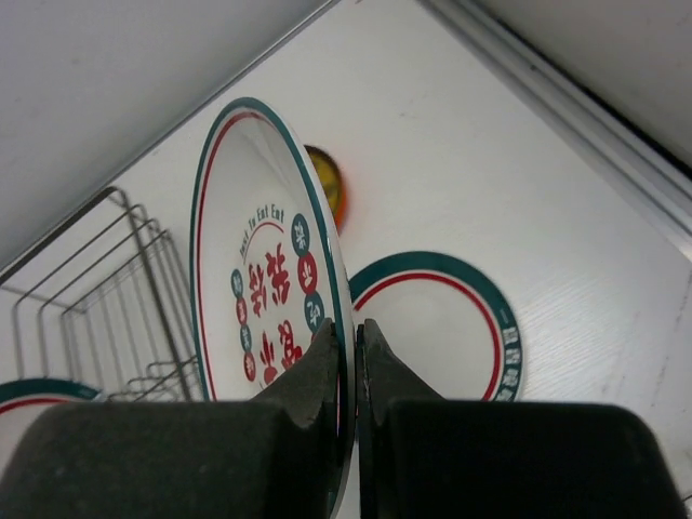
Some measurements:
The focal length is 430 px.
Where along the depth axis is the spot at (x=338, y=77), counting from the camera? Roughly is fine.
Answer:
567mm
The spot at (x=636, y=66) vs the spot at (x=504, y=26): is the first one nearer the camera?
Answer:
Yes
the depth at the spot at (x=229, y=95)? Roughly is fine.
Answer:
644mm
